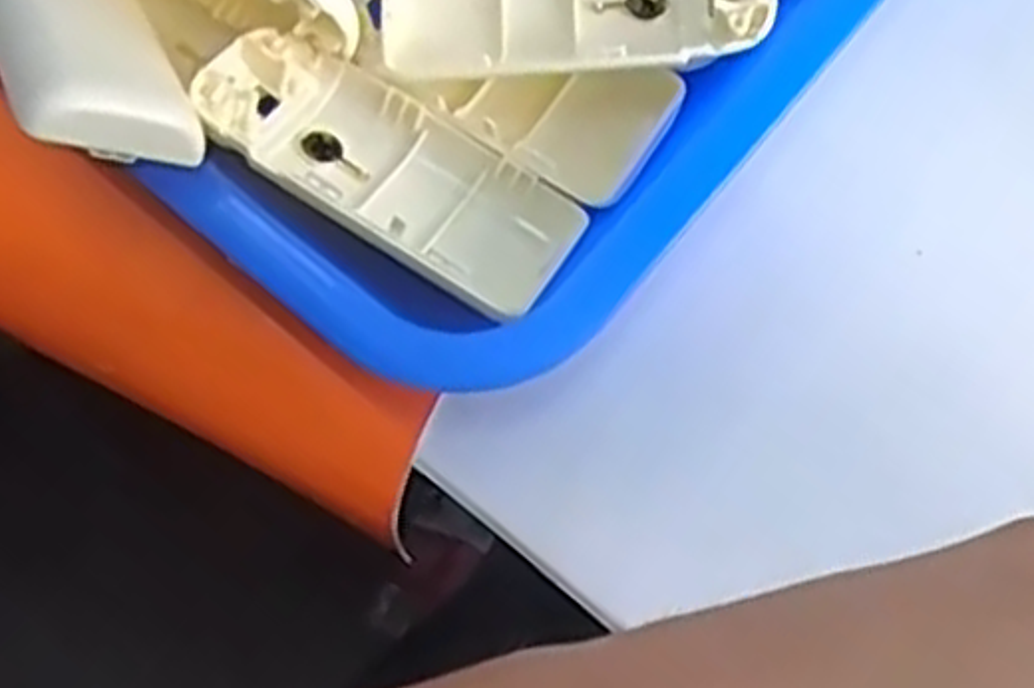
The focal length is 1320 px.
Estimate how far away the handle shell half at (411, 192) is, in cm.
35.0
